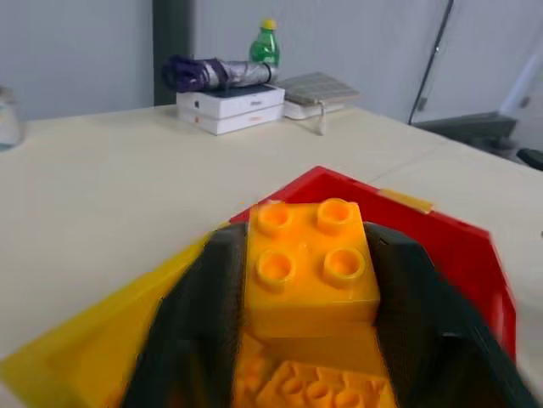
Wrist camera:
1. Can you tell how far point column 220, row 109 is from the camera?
Approximately 50.3cm
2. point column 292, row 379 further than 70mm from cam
Yes
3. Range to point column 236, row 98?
Approximately 52.7cm
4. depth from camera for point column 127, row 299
Approximately 14.2cm
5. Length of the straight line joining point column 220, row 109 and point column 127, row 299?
Approximately 40.5cm
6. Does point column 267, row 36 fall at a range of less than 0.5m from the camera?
No
